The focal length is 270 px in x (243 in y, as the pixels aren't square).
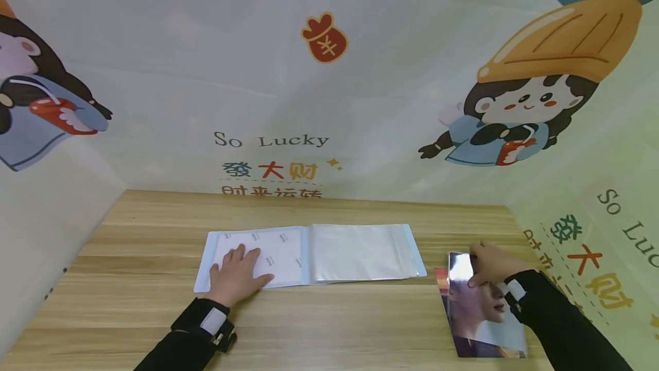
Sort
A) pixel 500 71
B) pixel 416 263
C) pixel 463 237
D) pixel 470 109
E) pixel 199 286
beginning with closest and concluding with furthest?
1. pixel 500 71
2. pixel 470 109
3. pixel 199 286
4. pixel 416 263
5. pixel 463 237

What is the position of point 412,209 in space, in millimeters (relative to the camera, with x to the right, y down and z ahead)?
(198, 75, 702)

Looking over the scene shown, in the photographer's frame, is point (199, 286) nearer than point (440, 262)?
Yes

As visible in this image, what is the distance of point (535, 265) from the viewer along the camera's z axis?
61.2cm

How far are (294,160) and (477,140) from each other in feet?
1.224

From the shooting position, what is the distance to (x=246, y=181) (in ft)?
2.078

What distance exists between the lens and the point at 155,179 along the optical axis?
0.593 metres

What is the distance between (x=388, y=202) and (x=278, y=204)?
0.943ft

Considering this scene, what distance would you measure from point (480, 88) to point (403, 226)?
0.369m

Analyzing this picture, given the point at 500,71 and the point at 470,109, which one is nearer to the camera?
the point at 500,71

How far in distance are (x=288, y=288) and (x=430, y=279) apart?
0.296 m

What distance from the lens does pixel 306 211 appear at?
2.135 feet

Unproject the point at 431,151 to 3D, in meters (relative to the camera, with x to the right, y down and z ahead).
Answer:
(0.191, -0.074, 0.540)

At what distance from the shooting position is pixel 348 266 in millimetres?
551

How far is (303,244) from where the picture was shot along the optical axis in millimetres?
580

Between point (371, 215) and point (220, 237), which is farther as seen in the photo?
point (371, 215)

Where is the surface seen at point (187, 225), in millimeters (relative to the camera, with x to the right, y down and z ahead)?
(-334, 101, 594)

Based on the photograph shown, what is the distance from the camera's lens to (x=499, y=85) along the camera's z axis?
1.386ft

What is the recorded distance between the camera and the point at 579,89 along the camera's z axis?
0.439 meters

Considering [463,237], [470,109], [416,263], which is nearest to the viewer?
[470,109]

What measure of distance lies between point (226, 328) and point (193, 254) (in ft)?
0.704

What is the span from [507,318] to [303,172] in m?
0.521

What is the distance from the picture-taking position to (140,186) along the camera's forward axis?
24.04 inches
